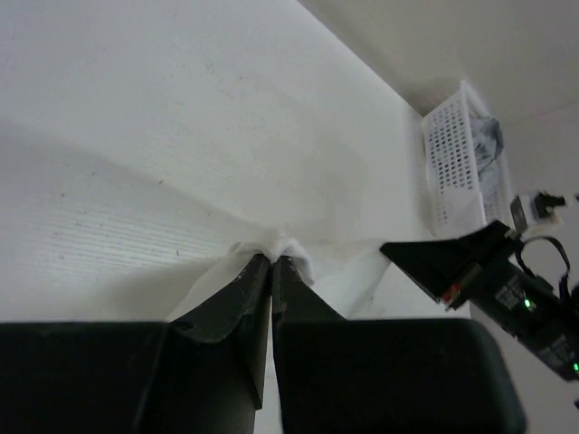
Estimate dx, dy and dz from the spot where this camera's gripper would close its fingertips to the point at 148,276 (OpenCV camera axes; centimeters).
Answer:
(-10.5, 2.8, 14.0)

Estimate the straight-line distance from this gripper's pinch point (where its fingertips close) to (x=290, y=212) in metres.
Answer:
0.274

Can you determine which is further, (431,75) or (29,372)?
(431,75)

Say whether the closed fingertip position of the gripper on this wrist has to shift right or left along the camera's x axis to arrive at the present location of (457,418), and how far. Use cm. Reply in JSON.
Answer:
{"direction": "right", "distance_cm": 1.9}

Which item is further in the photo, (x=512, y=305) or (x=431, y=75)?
(x=431, y=75)

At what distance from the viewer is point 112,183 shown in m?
0.283

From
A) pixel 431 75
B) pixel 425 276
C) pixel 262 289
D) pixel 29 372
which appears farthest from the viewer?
pixel 431 75

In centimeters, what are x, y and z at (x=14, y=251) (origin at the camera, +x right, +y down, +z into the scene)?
(-17.8, 2.0, 23.0)

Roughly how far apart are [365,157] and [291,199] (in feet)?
0.661

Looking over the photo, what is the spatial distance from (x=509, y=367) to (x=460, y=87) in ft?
1.896

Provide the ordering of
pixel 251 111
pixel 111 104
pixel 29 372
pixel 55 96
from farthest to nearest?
pixel 251 111, pixel 111 104, pixel 55 96, pixel 29 372

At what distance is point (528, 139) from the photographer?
80.5 centimetres

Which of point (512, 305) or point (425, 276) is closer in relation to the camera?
point (512, 305)

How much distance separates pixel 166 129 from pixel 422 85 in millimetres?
600

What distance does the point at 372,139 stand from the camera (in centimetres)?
59.9

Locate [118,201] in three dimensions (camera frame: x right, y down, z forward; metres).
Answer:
(-0.133, -0.017, 0.284)

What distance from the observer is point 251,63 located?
1.404ft

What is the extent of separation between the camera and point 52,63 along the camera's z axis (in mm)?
270

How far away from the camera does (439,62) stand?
66.4 centimetres

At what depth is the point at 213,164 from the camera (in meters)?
0.358

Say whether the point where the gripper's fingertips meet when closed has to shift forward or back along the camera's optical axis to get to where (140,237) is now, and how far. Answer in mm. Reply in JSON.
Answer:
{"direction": "forward", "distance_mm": 141}

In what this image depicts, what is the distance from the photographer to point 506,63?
0.655 m

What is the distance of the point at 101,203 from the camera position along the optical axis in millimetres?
275

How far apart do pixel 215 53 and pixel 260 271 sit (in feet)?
1.140

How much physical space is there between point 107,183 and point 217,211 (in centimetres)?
10.5

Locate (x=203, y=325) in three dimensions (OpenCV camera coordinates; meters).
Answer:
(-0.017, 0.022, 0.075)

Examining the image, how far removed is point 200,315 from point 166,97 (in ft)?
0.997
